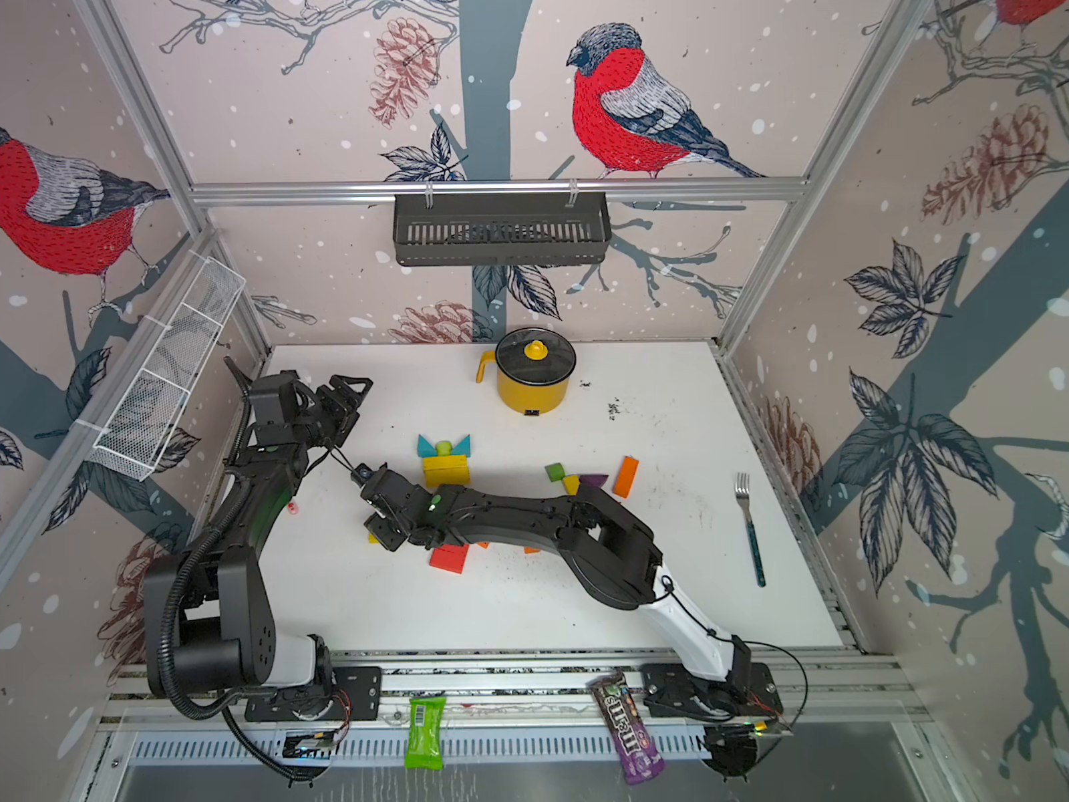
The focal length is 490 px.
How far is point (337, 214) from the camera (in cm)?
101.3
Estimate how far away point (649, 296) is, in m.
1.17
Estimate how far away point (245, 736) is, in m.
0.71
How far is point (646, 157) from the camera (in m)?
0.93
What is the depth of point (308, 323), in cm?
122.5
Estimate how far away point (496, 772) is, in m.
0.70
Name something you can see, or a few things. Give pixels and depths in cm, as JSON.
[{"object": "yellow pot with lid", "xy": [536, 365], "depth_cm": 110.1}, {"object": "black wire shelf basket", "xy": [468, 228], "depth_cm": 107.5}, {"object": "fork with teal handle", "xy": [742, 480], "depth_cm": 96.2}, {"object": "purple m&m candy packet", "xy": [641, 760], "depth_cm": 68.2}, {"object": "green snack packet", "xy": [426, 714], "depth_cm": 71.6}]
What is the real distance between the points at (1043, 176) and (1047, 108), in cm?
7.3
